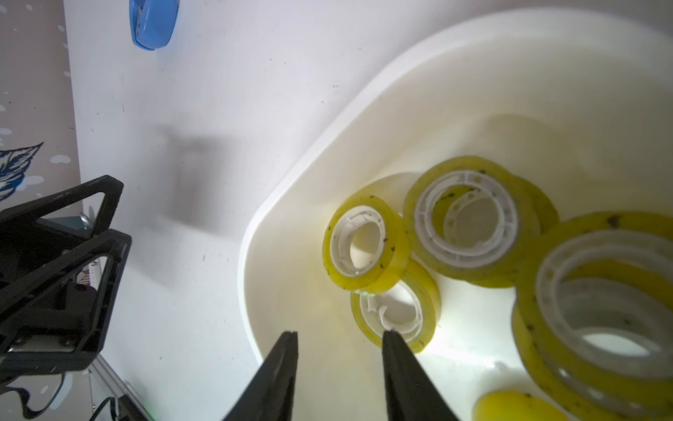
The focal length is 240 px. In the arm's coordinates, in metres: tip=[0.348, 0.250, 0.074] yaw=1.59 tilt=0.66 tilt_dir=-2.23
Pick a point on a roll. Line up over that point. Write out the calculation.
Roll: at (482, 262)
Spot straight below the gripper: (386, 292)
Error right in the image ≈ 0.048 m
Error up in the image ≈ 0.032 m
Image right, in the arm's axes = (cos(yaw), sin(yaw)) = (cos(1.59), sin(1.59)) = (-0.019, 1.000)
Image up, in the arm's axes = (-sin(yaw), cos(yaw)) = (-1.000, -0.019)
Move = error right × image right + error up × image up = 0.048 × (-0.019, 1.000) + 0.032 × (-1.000, -0.019) = (-0.033, 0.047) m
Goal = tip + move = (0.348, 0.250) + (-0.033, 0.047) = (0.315, 0.297) m
Length of the move = √((-0.033)² + 0.047²) = 0.057 m
Already lined up (within 0.02 m)? 0.057 ≥ 0.02, so no
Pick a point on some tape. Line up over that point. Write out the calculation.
Tape: at (375, 278)
Spot straight below the gripper: (386, 292)
Error right in the image ≈ 0.005 m (measured in the arm's xy plane; from this camera angle, the point appears left of the landing spot)
Error up in the image ≈ 0.019 m
Image right, in the arm's axes = (cos(yaw), sin(yaw)) = (cos(1.59), sin(1.59)) = (-0.019, 1.000)
Image up, in the arm's axes = (-sin(yaw), cos(yaw)) = (-1.000, -0.019)
Move = error right × image right + error up × image up = 0.005 × (-0.019, 1.000) + 0.019 × (-1.000, -0.019) = (-0.019, 0.005) m
Goal = tip + move = (0.348, 0.250) + (-0.019, 0.005) = (0.329, 0.255) m
Length of the move = √((-0.019)² + 0.005²) = 0.01965 m
Already lined up (within 0.02 m)? 0.01965 < 0.02, so yes
